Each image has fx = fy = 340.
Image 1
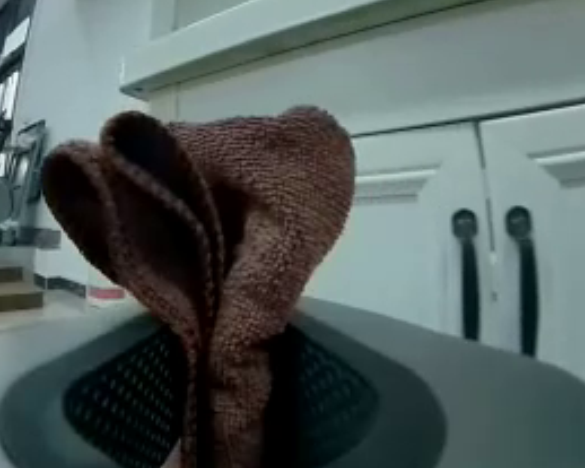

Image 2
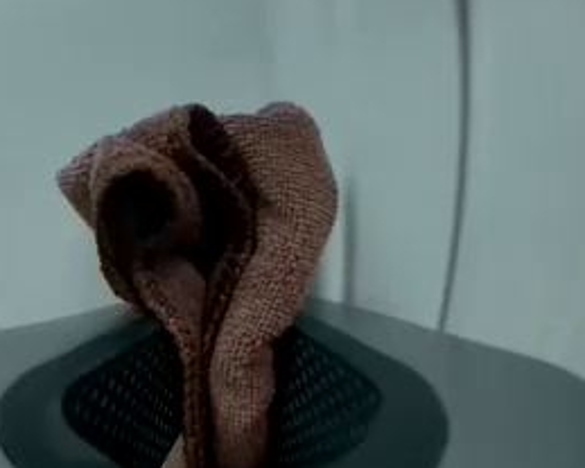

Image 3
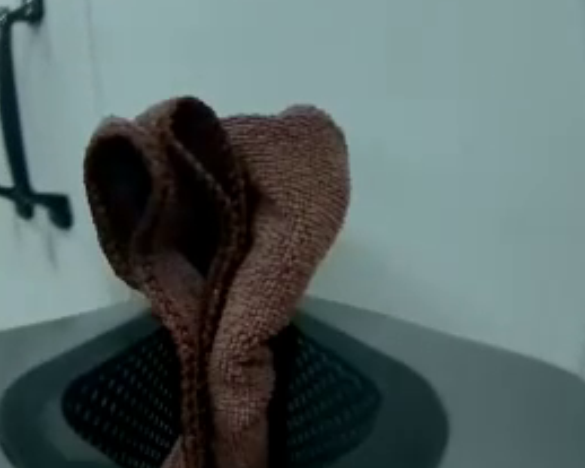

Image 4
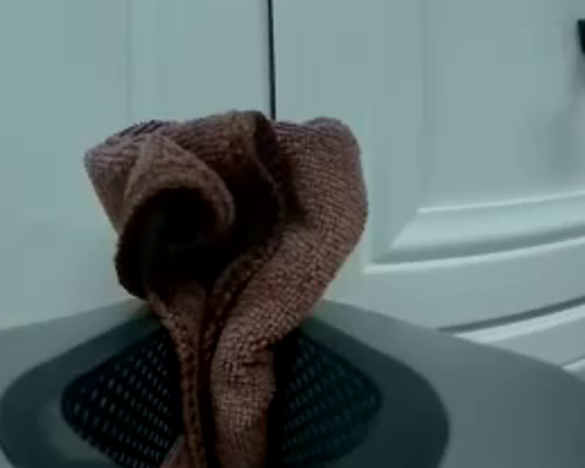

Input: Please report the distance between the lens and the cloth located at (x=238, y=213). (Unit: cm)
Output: approx. 8.2 cm
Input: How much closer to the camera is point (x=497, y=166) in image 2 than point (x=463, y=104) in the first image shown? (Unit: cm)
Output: 15.2 cm
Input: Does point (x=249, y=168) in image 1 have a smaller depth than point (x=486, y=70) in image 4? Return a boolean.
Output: true
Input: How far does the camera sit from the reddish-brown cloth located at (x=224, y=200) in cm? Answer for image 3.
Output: approx. 7.8 cm
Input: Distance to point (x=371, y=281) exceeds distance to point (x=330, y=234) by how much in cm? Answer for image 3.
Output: approx. 3.8 cm
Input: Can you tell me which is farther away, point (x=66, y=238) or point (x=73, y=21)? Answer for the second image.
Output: point (x=66, y=238)
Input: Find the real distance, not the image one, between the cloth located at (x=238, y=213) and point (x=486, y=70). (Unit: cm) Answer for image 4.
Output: approx. 10.6 cm
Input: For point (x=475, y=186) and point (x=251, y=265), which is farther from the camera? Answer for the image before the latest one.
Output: point (x=475, y=186)
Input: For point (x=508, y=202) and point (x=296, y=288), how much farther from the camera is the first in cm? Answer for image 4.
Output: approx. 4.6 cm
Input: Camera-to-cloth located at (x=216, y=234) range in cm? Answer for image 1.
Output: approx. 8.1 cm
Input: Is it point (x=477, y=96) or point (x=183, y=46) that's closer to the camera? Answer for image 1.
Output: point (x=477, y=96)
